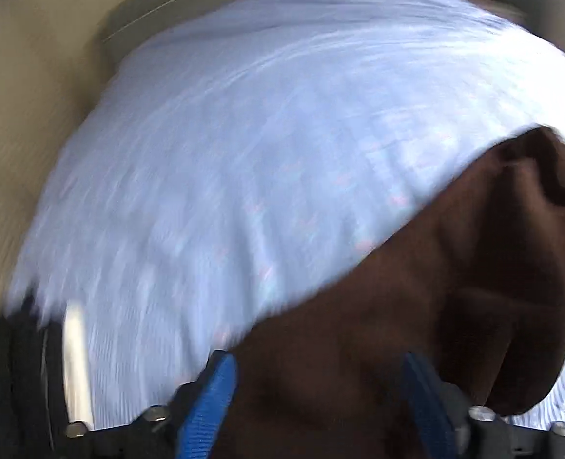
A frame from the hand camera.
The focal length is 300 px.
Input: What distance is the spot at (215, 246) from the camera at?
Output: about 34.7 cm
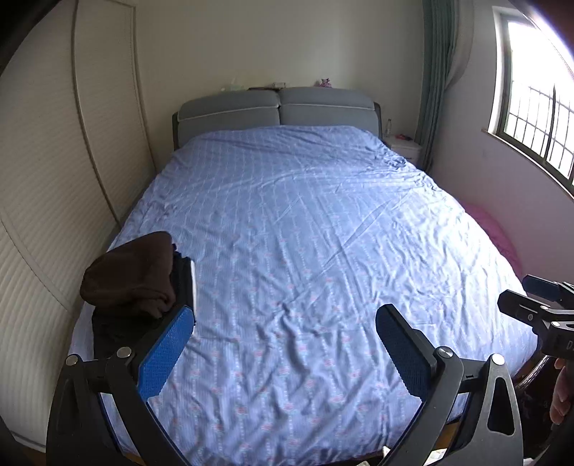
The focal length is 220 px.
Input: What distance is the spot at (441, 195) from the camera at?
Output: about 98.1 cm
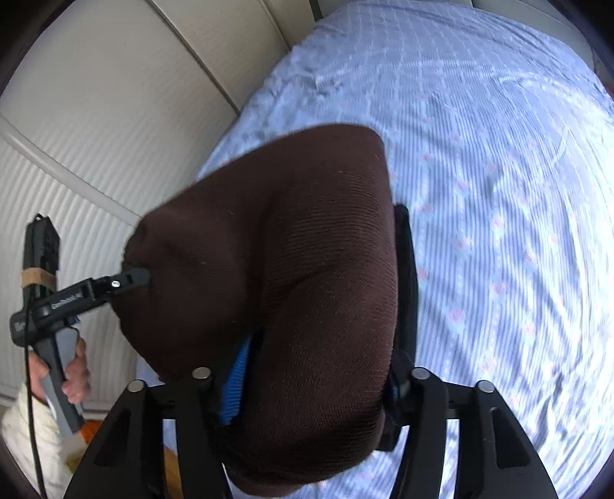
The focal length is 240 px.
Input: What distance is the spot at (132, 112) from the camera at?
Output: about 63.3 cm
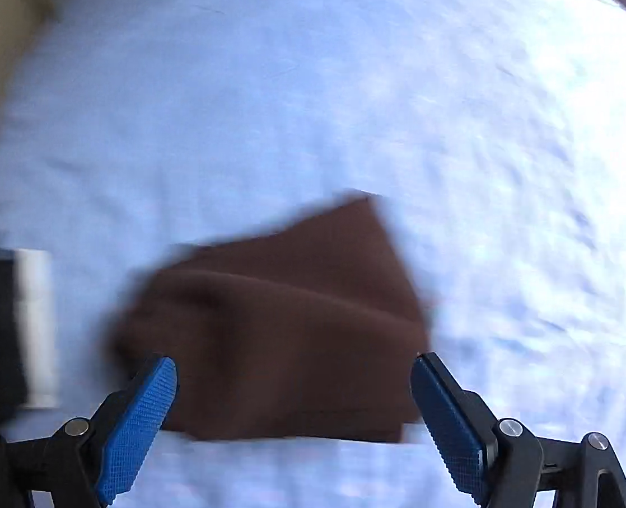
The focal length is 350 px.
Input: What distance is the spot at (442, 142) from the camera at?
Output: about 36.0 cm
